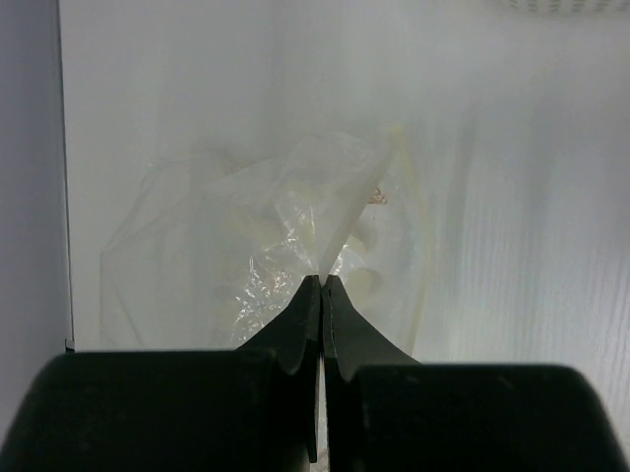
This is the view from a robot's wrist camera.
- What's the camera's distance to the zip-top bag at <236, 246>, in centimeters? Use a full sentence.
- The zip-top bag at <236, 246> sits 32.6cm from the camera.
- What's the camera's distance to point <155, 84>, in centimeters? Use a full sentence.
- Point <155, 84> sits 36.1cm from the camera.
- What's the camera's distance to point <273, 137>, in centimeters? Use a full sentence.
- Point <273, 137> sits 31.9cm from the camera.
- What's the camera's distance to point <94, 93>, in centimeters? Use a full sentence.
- Point <94, 93> sits 39.2cm from the camera.
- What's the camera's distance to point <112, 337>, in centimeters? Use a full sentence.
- Point <112, 337> sits 42.3cm from the camera.
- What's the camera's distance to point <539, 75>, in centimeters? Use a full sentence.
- Point <539, 75> sits 24.2cm from the camera.
